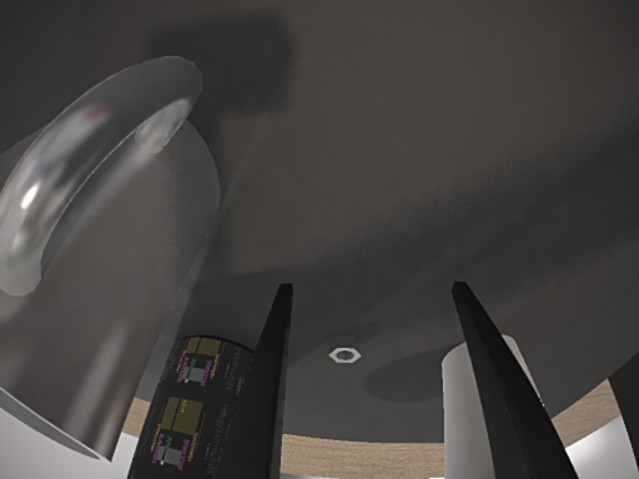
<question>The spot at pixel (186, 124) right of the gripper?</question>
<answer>no</answer>
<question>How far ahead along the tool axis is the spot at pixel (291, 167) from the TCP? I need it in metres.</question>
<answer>about 0.009 m</answer>
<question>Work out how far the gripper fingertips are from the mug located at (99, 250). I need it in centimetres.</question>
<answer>about 11.1 cm</answer>
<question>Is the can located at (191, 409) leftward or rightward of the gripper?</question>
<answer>left</answer>
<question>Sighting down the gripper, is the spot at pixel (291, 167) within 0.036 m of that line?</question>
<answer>no</answer>
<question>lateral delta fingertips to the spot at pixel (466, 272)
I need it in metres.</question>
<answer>right 0.045 m</answer>
